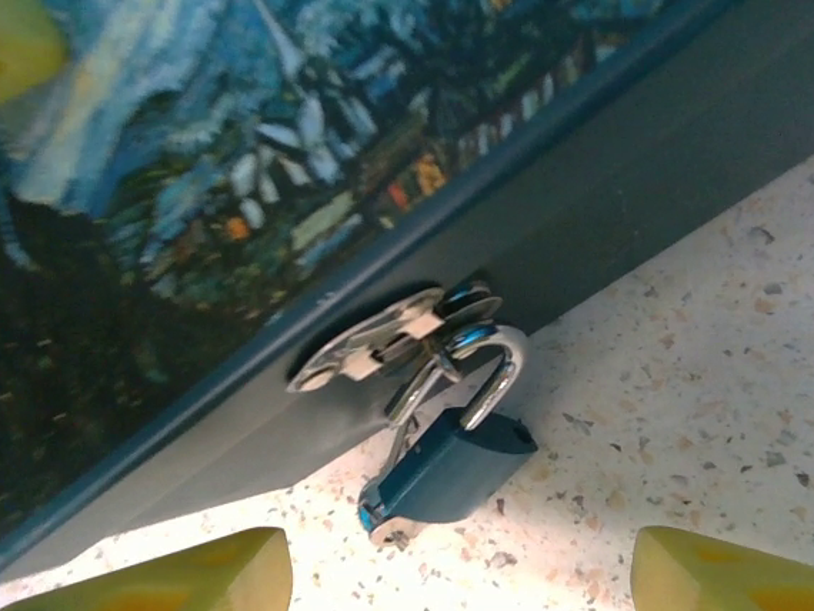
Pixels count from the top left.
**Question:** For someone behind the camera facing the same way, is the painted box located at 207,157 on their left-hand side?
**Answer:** yes

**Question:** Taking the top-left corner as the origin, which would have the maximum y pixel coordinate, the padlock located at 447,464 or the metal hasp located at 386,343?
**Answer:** the padlock

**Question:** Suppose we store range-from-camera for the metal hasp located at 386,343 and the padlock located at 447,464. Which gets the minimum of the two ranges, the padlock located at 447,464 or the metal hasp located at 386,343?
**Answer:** the metal hasp

